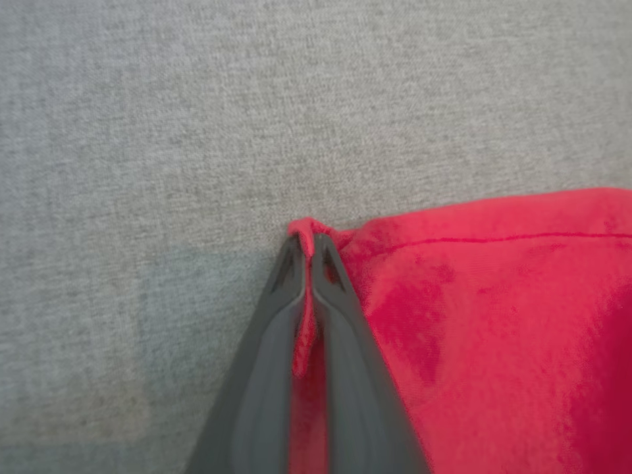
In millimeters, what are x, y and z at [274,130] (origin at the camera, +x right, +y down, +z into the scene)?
(-13, -32, 95)

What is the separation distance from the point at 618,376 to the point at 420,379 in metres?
0.070

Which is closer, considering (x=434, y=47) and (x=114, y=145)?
(x=114, y=145)

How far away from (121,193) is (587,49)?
6.85 inches

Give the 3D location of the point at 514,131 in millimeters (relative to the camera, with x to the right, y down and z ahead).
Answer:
(67, -36, 111)

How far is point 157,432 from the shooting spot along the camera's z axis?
82 mm

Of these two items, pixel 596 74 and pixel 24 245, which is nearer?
pixel 24 245

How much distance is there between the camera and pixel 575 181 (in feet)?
0.372

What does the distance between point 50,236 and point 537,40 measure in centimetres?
17.4

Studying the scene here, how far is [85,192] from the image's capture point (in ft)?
0.275

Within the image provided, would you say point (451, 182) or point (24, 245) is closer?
point (24, 245)

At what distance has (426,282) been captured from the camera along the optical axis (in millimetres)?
96

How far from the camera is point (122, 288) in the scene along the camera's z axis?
3.28 inches

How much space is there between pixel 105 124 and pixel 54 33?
0.034 m

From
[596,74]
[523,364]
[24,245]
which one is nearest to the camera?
[24,245]

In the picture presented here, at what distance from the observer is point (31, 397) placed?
0.077 meters

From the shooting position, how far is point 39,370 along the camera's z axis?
0.078 m

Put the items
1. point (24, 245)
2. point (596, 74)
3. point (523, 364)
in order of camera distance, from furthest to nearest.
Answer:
1. point (596, 74)
2. point (523, 364)
3. point (24, 245)

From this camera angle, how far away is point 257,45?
9.7 cm

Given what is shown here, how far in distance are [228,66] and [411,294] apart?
87 mm

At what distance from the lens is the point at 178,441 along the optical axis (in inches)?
3.27

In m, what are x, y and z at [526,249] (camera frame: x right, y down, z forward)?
(0.067, 0.004, 0.106)

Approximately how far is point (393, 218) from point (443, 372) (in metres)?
0.046
